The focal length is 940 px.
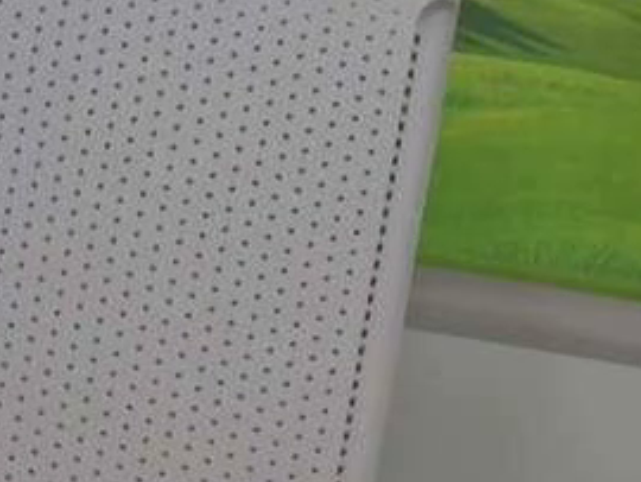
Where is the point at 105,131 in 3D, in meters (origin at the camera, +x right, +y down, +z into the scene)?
(-0.164, -0.083, 0.760)

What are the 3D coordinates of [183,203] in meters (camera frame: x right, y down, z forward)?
(-0.104, -0.028, 0.752)

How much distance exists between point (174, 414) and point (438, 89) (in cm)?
33.0

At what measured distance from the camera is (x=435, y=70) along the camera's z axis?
2.439ft

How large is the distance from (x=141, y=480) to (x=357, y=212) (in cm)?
27.1

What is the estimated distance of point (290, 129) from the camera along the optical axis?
0.745m

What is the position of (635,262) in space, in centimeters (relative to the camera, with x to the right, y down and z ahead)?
(41.5, 2.8, 119.5)

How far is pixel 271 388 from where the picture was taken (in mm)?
743

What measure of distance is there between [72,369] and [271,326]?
15.9 cm

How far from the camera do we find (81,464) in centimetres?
75.6

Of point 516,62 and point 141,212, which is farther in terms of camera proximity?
point 516,62

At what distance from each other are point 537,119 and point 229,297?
0.618 metres

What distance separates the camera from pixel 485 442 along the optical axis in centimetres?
121.2

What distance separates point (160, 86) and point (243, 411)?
0.261m

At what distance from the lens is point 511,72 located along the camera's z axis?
1.215 metres

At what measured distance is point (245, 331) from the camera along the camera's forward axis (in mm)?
746

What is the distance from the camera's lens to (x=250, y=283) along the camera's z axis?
2.447ft

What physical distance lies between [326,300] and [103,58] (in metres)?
0.255

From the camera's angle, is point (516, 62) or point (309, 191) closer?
point (309, 191)

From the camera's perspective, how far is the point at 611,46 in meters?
1.203
